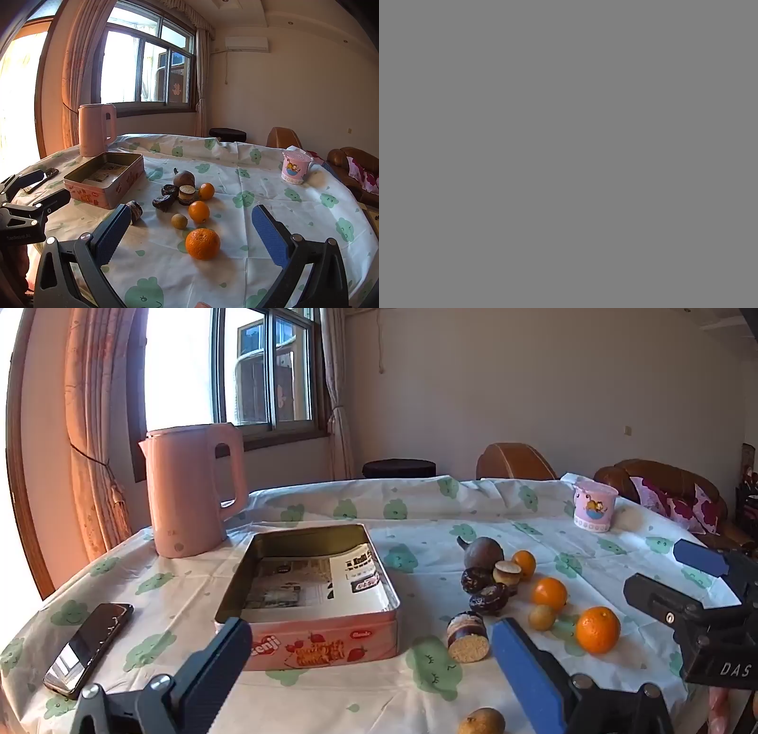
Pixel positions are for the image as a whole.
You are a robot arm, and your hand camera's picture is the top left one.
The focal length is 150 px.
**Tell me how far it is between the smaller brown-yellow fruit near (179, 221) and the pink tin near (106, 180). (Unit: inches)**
Best guess: 10 inches.

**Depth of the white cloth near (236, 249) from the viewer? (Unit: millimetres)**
It's about 179 millimetres away.

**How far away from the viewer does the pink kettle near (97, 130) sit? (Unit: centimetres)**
The pink kettle near (97, 130) sits about 49 centimetres away.

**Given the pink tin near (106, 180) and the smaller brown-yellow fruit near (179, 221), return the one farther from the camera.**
The pink tin.

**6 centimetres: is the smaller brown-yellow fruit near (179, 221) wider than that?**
no

